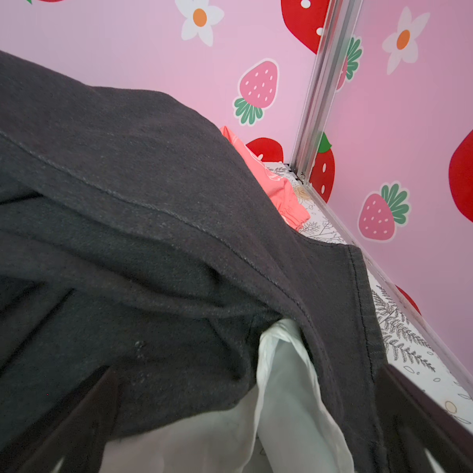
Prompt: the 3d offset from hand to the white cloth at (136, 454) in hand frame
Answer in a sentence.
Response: The hand-frame displacement from the fingertips to the white cloth is 4.1 cm to the left, 2.9 cm down and 0.7 cm back.

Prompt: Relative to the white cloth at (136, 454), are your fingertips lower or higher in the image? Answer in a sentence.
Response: In the image, the fingertips appear higher than the white cloth at (136, 454).

